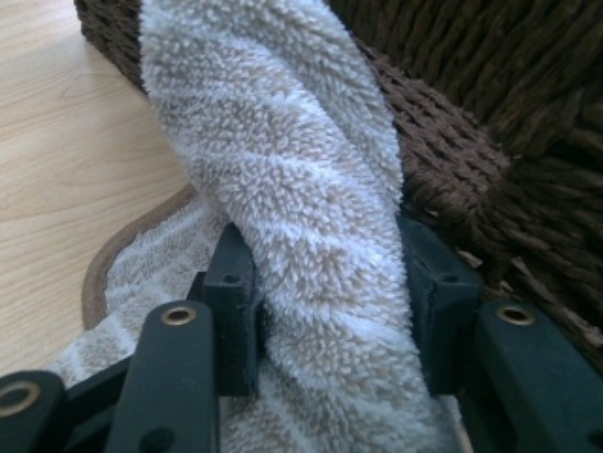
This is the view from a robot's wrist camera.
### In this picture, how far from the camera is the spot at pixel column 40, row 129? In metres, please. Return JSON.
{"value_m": 0.18}

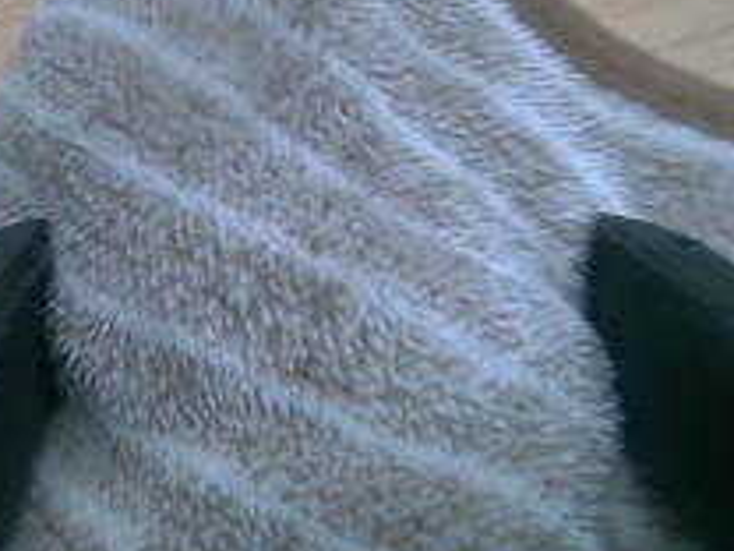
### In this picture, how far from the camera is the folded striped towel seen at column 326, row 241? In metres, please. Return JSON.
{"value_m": 0.09}

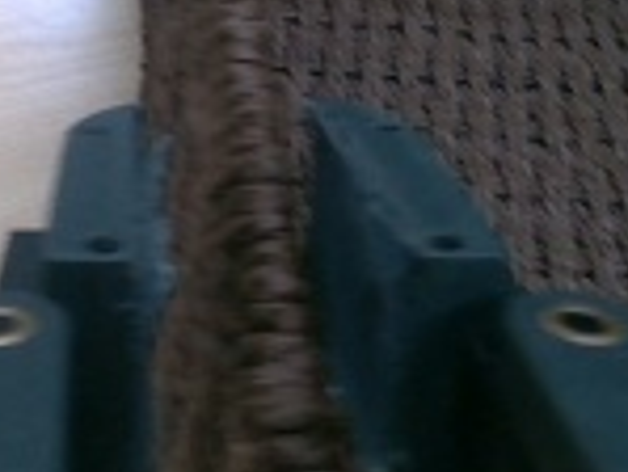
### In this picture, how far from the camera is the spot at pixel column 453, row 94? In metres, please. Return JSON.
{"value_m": 0.30}

